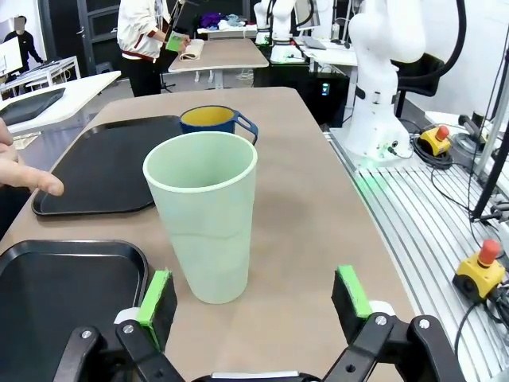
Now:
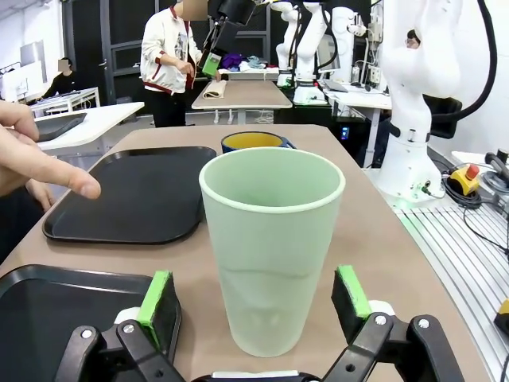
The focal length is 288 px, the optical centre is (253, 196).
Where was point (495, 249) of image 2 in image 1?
[461, 211]
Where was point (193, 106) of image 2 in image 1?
[170, 69]
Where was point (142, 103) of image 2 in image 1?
[119, 72]
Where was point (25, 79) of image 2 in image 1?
[3, 57]
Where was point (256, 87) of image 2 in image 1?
[233, 46]
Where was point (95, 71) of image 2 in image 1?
[73, 39]
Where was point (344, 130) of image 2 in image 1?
[325, 86]
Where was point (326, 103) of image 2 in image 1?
[303, 60]
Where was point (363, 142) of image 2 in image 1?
[343, 99]
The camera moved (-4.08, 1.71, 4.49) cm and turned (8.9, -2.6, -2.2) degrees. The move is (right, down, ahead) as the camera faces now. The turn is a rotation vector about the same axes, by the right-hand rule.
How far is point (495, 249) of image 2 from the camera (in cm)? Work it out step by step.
Match in image 1: (461, 211)
Lens distortion: too large to triangulate
Depth ≈ 53.4 cm
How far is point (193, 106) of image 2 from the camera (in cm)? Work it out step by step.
Match in image 1: (170, 69)
Lens distortion: too large to triangulate
Depth ≈ 162.3 cm
